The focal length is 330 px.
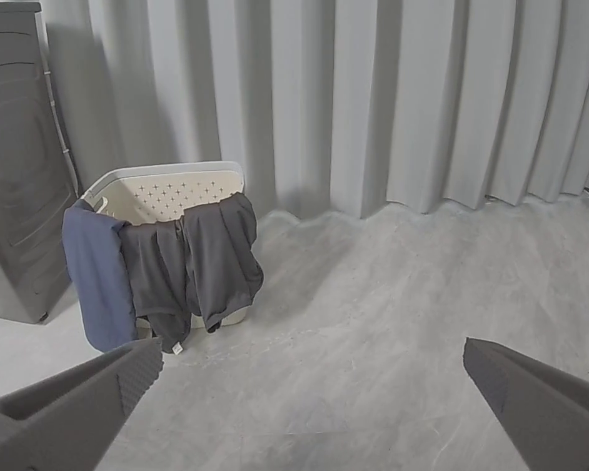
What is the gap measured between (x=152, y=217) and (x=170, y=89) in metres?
0.422

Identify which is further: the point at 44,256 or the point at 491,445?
the point at 44,256

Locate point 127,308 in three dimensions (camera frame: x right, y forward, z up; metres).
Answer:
(-0.365, 0.680, -0.168)

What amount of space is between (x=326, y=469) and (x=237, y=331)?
0.386 meters

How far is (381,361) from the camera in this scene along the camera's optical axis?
0.723 m

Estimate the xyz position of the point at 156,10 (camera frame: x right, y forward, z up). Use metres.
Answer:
(-0.437, 0.807, 0.676)

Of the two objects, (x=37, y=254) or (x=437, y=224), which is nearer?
(x=37, y=254)

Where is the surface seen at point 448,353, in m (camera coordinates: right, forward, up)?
(0.359, 0.720, -0.288)

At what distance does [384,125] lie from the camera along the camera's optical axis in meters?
1.030

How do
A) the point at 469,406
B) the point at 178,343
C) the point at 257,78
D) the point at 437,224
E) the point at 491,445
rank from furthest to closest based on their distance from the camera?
the point at 437,224 > the point at 257,78 > the point at 178,343 > the point at 469,406 > the point at 491,445

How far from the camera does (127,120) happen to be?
954 millimetres

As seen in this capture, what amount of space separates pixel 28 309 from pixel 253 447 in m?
0.688

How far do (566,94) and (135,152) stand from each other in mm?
1621

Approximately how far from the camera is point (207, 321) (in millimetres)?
657

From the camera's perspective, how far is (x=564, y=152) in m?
1.060

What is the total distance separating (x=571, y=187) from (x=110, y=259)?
175.9 cm

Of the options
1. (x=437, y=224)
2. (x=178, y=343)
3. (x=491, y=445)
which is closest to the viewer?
(x=491, y=445)

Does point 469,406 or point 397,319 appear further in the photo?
point 397,319

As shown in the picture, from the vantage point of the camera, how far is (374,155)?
106.8cm

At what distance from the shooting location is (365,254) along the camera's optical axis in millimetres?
1050

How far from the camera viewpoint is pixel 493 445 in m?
0.527

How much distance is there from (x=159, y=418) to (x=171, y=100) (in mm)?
897

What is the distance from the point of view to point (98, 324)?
2.243 feet
